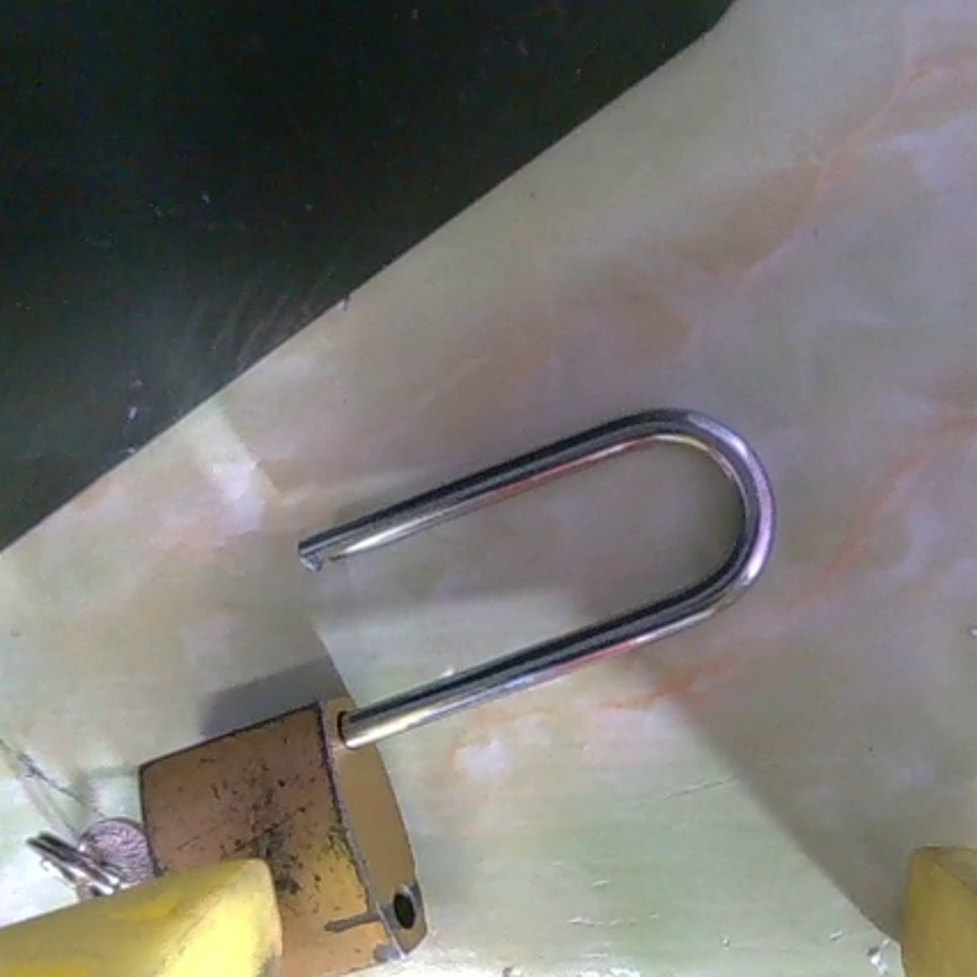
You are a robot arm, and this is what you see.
**Question:** Which one are the fingertips closer to: the key located at column 90, row 856 or the padlock located at column 292, row 833?
**Answer:** padlock

